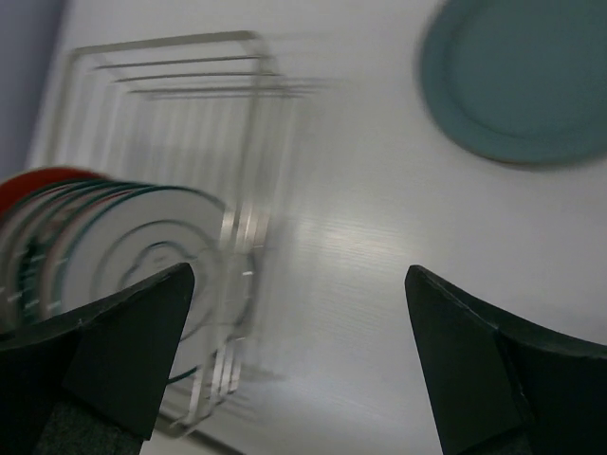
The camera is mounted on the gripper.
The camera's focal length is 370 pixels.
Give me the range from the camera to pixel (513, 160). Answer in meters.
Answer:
Approx. 0.350 metres
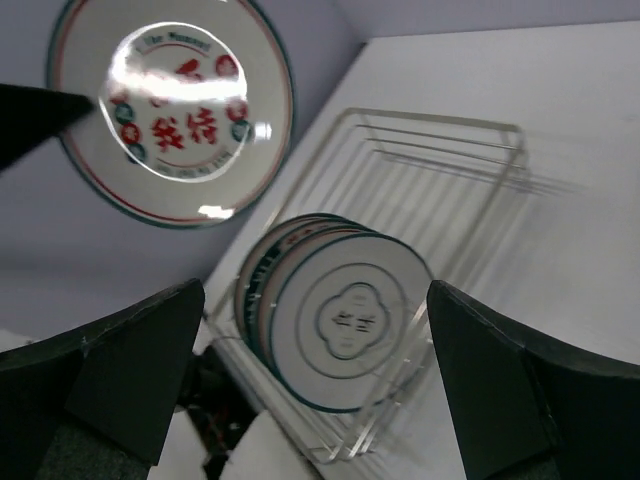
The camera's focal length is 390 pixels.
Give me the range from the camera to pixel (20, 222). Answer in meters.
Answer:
Approx. 0.665 metres
